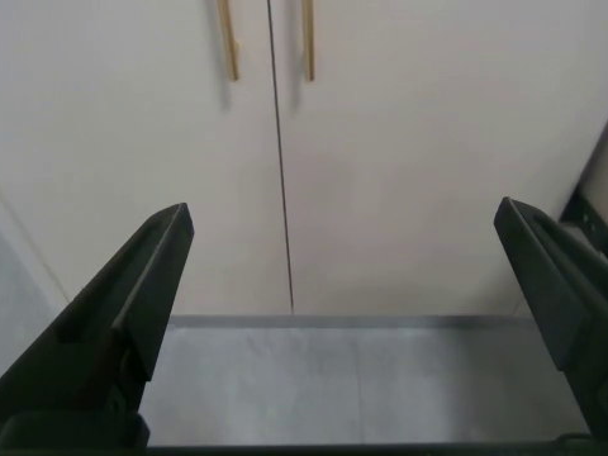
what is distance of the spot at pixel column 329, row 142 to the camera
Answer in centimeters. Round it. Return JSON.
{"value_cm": 51}
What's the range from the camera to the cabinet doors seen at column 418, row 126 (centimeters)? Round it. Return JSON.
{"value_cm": 49}
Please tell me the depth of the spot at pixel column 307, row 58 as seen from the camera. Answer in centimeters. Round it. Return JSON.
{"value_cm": 42}
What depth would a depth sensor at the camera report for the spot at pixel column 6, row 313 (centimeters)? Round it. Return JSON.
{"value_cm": 64}
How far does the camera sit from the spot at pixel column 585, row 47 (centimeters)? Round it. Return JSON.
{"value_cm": 43}
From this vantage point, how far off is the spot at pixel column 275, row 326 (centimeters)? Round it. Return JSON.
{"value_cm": 90}
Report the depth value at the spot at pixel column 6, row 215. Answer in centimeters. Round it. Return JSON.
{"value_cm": 59}
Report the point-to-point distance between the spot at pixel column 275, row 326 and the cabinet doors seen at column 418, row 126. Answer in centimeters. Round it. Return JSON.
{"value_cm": 56}
